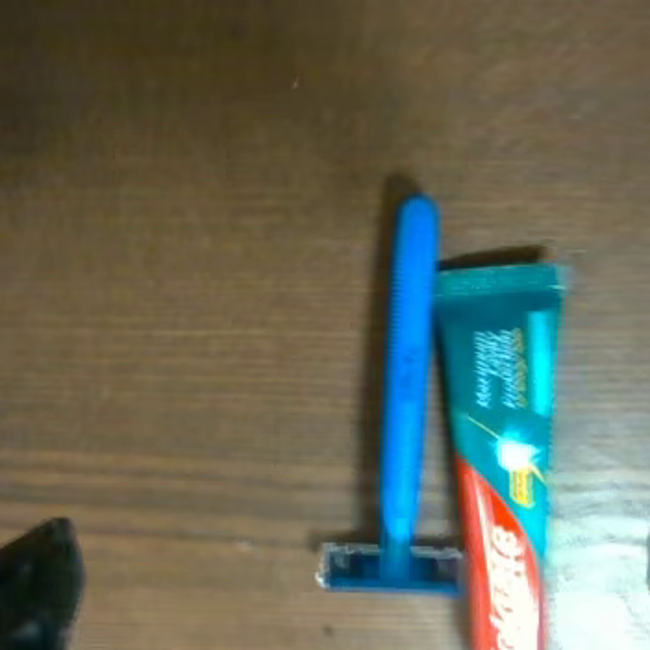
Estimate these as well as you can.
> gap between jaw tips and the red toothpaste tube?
around 3.4 inches
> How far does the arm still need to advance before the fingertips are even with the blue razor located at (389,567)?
around 2.3 inches
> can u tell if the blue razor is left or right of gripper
right
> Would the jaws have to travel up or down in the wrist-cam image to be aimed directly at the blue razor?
down
